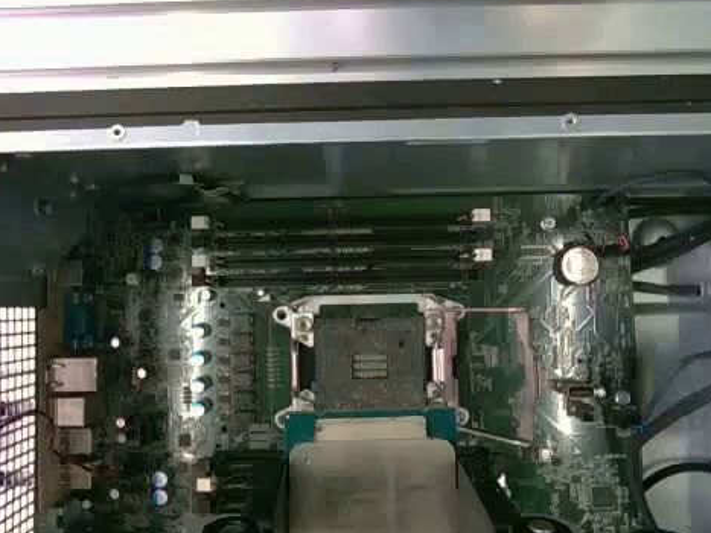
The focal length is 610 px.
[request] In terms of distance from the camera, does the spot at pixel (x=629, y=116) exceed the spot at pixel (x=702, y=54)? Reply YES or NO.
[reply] NO
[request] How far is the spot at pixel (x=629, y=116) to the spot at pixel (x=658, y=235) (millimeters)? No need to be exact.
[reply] 187
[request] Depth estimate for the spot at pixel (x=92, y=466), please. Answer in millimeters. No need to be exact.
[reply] 308
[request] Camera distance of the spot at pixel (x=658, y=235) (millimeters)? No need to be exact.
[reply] 347
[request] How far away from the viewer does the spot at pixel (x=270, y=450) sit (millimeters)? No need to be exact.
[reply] 321
